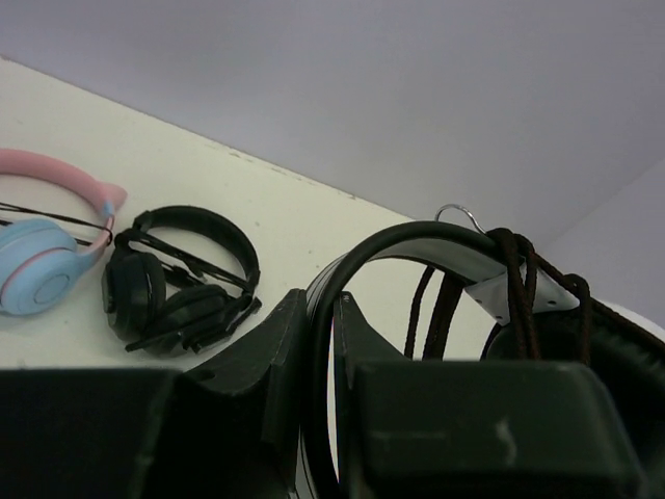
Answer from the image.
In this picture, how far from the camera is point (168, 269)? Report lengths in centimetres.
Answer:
About 45.6 cm
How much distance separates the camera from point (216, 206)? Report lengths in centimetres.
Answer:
About 57.7 cm
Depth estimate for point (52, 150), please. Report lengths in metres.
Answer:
About 0.492 m
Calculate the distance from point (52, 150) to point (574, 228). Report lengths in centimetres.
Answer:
About 95.4 cm
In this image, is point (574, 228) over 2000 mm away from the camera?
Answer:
Nope
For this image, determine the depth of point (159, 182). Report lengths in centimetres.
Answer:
About 55.0 cm
